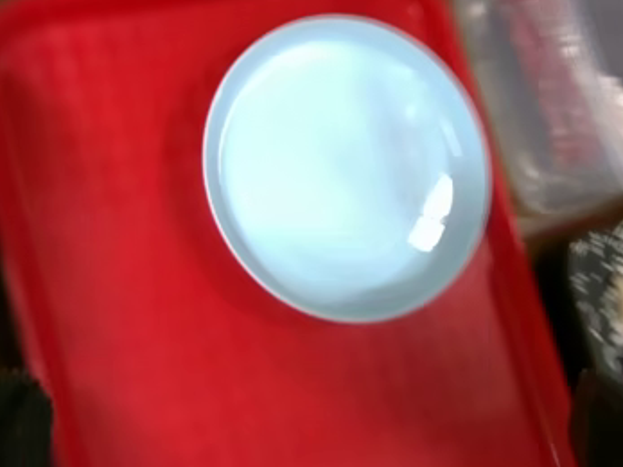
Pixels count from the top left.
fingertip plane to the red tray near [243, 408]	7 inches.
the red tray side relative to gripper (left/right)	Left.
the red tray vertical displacement from TCP boresight, wrist camera	Down 7 inches.
